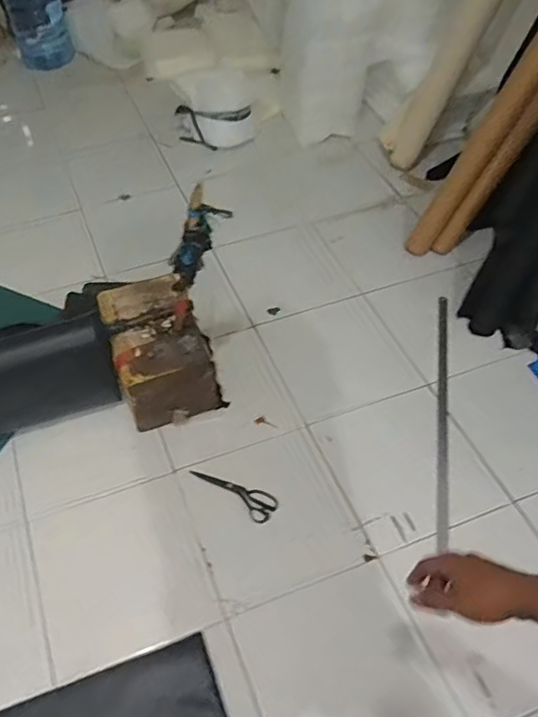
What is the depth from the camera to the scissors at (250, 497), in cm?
146.4
